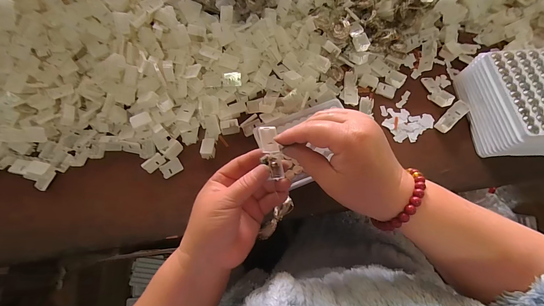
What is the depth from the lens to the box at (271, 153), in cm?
27.0
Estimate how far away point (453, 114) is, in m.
0.37
